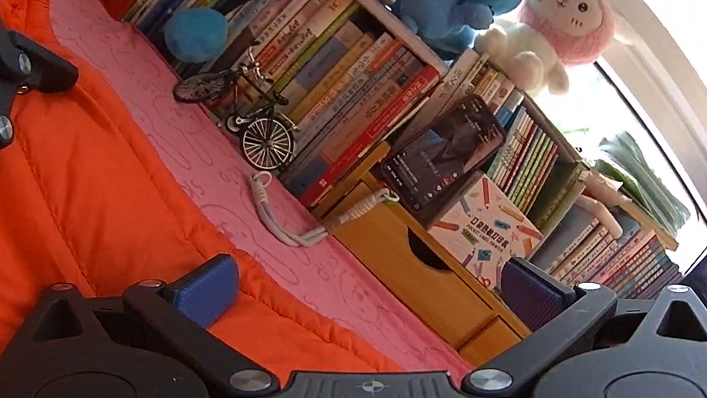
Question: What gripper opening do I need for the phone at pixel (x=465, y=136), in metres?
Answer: 0.077 metres.

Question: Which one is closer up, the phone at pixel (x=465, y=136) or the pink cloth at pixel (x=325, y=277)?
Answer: The pink cloth.

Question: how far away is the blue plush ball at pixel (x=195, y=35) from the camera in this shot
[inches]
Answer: 17.0 inches.

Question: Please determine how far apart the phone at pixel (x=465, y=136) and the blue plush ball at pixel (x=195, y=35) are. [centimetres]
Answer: 35.2 centimetres.

